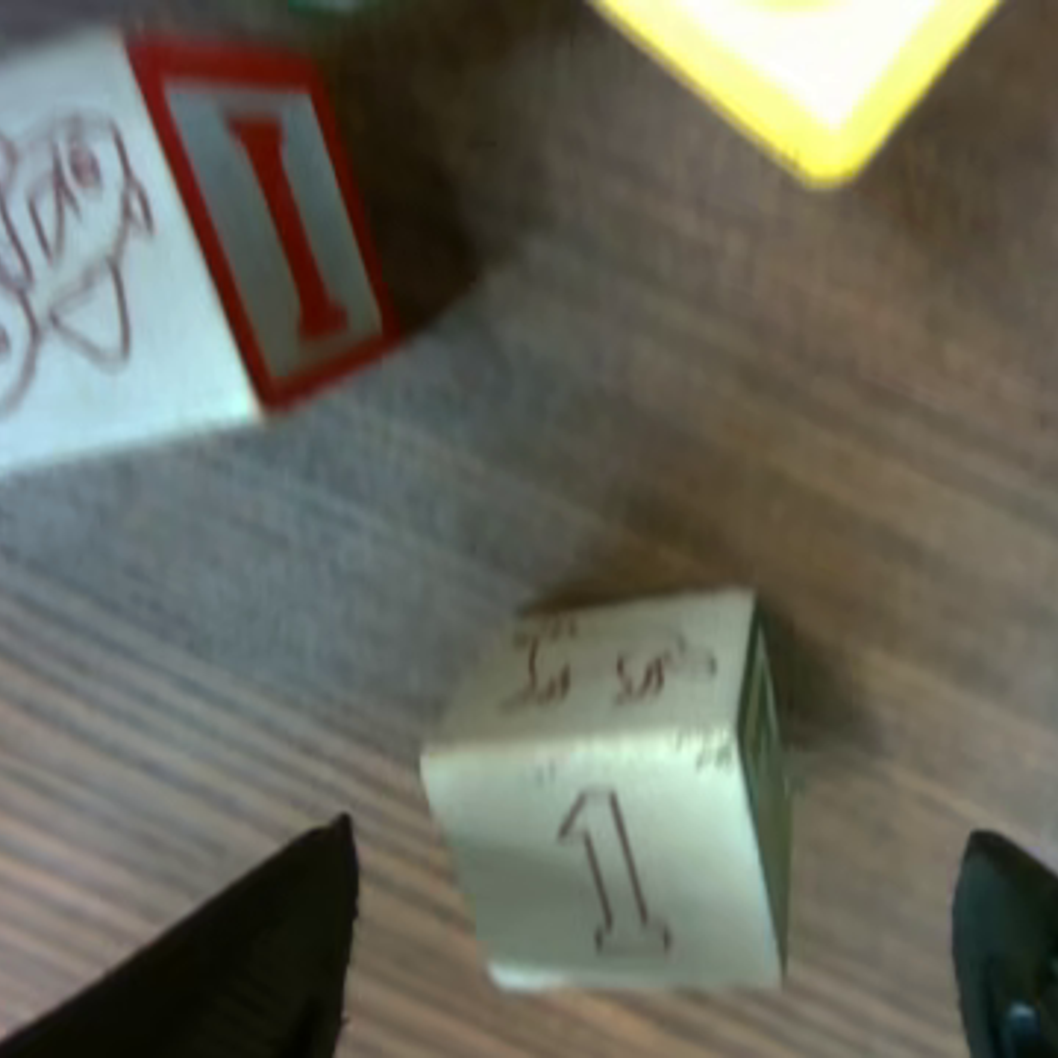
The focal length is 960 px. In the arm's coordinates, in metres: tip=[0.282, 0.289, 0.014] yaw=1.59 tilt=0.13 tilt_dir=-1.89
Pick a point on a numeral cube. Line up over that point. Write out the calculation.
Numeral cube: pixel (609, 794)
Where the gripper would land: (653, 876)
Error right in the picture ≈ -0.003 m
Error up in the picture ≈ 0.014 m
Picture right, in the arm's axes = (cos(yaw), sin(yaw)) = (cos(1.59), sin(1.59)) = (-0.019, 1.000)
Picture up, in the arm's axes = (-sin(yaw), cos(yaw)) = (-1.000, -0.019)
Move = error right × picture right + error up × picture up = -0.003 × (-0.019, 1.000) + 0.014 × (-1.000, -0.019) = (-0.014, -0.003) m
Goal = tip + move = (0.282, 0.289) + (-0.014, -0.003) = (0.268, 0.286) m
Length of the move = √((-0.014)² + (-0.003)²) = 0.014 m
Lined up already (within 0.02 m)? 0.014 < 0.02, so yes
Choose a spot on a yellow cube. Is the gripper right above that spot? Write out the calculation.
Yellow cube: pixel (797, 63)
Where the gripper would land: (653, 876)
Error right in the picture ≈ 0.010 m
Error up in the picture ≈ 0.072 m
Picture right, in the arm's axes = (cos(yaw), sin(yaw)) = (cos(1.59), sin(1.59)) = (-0.019, 1.000)
Picture up, in the arm's axes = (-sin(yaw), cos(yaw)) = (-1.000, -0.019)
Move = error right × picture right + error up × picture up = 0.010 × (-0.019, 1.000) + 0.072 × (-1.000, -0.019) = (-0.072, 0.009) m
Goal = tip + move = (0.282, 0.289) + (-0.072, 0.009) = (0.210, 0.298) m
Length of the move = √((-0.072)² + 0.009²) = 0.073 m
Lined up (within 0.02 m)? 0.073 ≥ 0.02, so no
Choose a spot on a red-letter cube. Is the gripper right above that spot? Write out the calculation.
Red-letter cube: pixel (92, 236)
Where the gripper would land: (653, 876)
Error right in the picture ≈ -0.042 m
Error up in the picture ≈ 0.061 m
Picture right, in the arm's axes = (cos(yaw), sin(yaw)) = (cos(1.59), sin(1.59)) = (-0.019, 1.000)
Picture up, in the arm's axes = (-sin(yaw), cos(yaw)) = (-1.000, -0.019)
Move = error right × picture right + error up × picture up = -0.042 × (-0.019, 1.000) + 0.061 × (-1.000, -0.019) = (-0.060, -0.043) m
Goal = tip + move = (0.282, 0.289) + (-0.060, -0.043) = (0.222, 0.246) m
Length of the move = √((-0.060)² + (-0.043)²) = 0.074 m
Lined up (within 0.02 m)? 0.074 ≥ 0.02, so no
